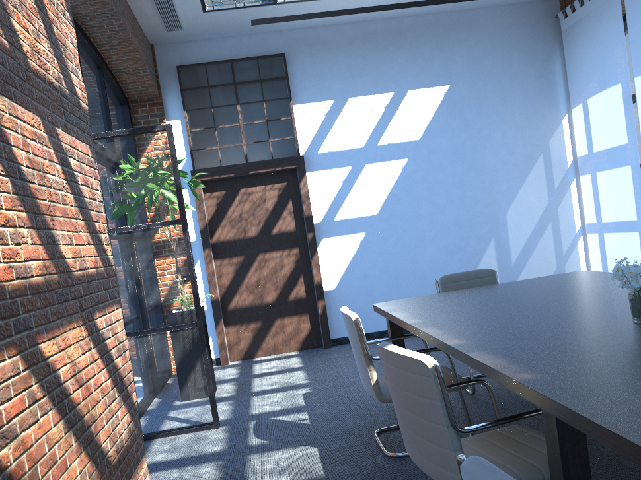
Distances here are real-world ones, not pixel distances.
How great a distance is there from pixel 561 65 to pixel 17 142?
282 inches

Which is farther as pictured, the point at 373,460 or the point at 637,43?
the point at 637,43

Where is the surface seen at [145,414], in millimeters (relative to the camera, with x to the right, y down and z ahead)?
(-1408, 1399, 4632)

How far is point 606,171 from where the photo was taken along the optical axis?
278 inches

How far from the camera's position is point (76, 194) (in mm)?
3091

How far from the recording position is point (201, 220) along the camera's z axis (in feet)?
23.6

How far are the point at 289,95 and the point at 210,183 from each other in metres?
1.46

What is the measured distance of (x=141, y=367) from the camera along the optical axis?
463cm

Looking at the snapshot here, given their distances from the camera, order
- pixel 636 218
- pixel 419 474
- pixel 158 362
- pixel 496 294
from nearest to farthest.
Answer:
pixel 419 474 < pixel 496 294 < pixel 158 362 < pixel 636 218

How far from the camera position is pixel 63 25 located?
336 centimetres

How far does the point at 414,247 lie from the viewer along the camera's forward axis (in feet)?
24.7

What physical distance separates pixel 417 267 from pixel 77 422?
18.2ft

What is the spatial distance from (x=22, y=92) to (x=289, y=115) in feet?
16.3

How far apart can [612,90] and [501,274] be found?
2.52 m

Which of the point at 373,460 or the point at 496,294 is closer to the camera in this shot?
the point at 373,460

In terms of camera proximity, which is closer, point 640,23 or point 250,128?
point 640,23

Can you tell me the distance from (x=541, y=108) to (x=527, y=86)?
341 millimetres

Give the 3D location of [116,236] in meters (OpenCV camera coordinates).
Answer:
(-1.61, -0.03, 4.62)

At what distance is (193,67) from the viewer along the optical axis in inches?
285

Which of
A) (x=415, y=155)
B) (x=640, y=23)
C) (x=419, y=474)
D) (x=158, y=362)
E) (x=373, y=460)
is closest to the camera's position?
(x=419, y=474)

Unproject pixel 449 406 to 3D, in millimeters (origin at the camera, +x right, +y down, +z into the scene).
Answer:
(464, 597, 2076)

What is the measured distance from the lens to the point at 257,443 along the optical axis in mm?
4159

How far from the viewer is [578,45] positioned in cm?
733
